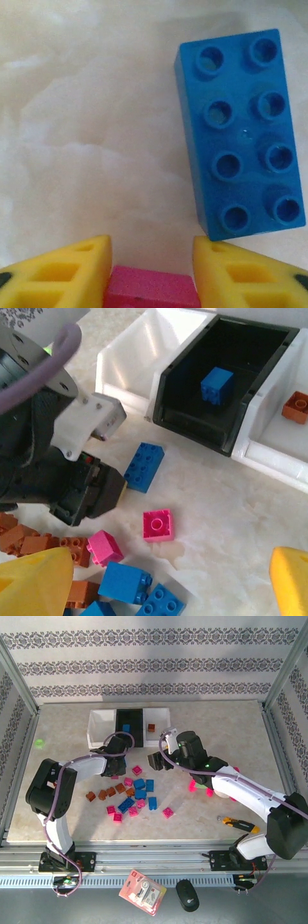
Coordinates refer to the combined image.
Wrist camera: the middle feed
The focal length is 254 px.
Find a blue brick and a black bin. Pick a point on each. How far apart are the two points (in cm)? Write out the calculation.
Blue brick: at (217, 385), depth ≈ 35.3 cm
Black bin: at (266, 346), depth ≈ 34.7 cm
Offset across the image ≈ 8.6 cm
Depth offset = 35.3 − 34.7 = 0.6 cm
Straight-line distance = √(offset across the image² + depth offset²) = √(8.6² + 0.6²) = 8.6 cm
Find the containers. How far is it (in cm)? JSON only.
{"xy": [125, 366], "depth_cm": 41.8}
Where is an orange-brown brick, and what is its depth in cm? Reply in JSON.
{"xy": [300, 407], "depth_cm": 31.5}
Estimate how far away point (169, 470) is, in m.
0.34
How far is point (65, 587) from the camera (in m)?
0.09
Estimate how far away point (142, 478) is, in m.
0.32
